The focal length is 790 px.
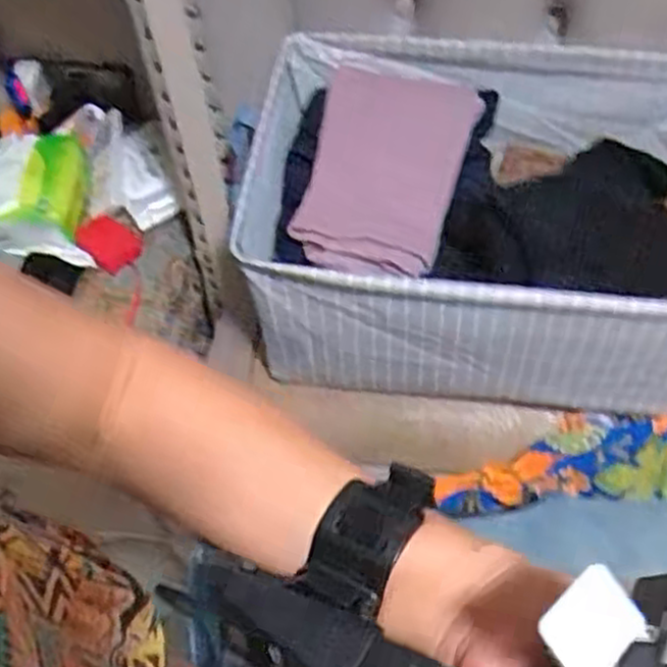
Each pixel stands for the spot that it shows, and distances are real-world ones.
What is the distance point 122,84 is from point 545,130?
0.529 m

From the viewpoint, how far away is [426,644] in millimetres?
296

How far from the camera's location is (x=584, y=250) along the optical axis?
0.708 metres

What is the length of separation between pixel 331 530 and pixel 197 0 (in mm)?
565

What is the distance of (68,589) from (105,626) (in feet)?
0.088

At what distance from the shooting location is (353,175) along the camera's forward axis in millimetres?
773

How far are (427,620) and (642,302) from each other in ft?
1.331

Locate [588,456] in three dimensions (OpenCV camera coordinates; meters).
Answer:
(0.252, 0.123, 0.746)

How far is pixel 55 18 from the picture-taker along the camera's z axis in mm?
1034

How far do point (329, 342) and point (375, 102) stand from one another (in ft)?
0.781

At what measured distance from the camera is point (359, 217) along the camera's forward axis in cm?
75.4

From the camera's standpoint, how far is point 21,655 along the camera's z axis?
226mm

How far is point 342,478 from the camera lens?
1.072 ft

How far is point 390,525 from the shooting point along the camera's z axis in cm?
31.0

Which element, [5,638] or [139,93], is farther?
[139,93]

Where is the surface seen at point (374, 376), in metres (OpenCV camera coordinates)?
(0.041, 0.046, 0.751)

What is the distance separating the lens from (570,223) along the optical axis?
731 millimetres

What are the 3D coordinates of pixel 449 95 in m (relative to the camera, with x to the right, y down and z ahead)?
(0.114, -0.216, 0.794)

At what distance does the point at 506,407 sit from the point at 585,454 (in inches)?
3.68
